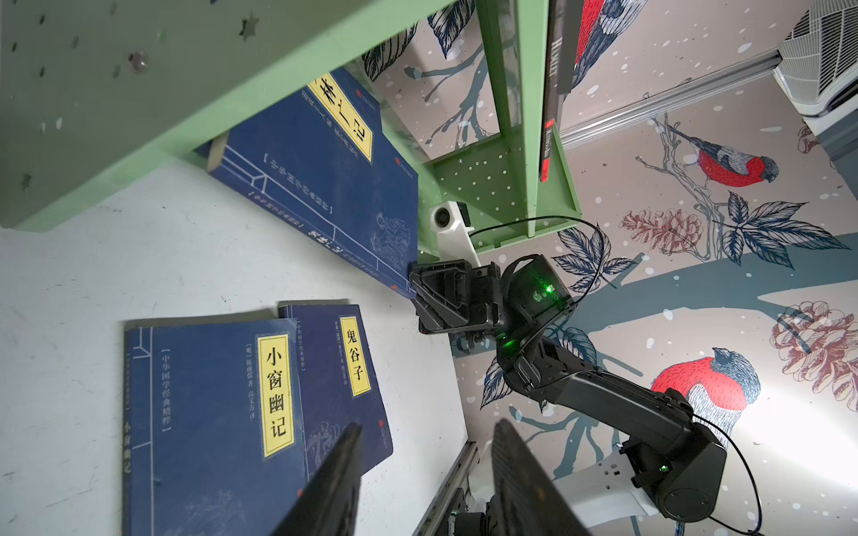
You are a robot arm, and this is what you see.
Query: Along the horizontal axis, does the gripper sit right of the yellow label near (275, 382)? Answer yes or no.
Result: yes
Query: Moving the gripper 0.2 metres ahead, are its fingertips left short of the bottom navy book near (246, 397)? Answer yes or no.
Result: no
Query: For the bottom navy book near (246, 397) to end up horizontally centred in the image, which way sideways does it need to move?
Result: right
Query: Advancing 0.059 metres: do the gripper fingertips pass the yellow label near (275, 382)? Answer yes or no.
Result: no
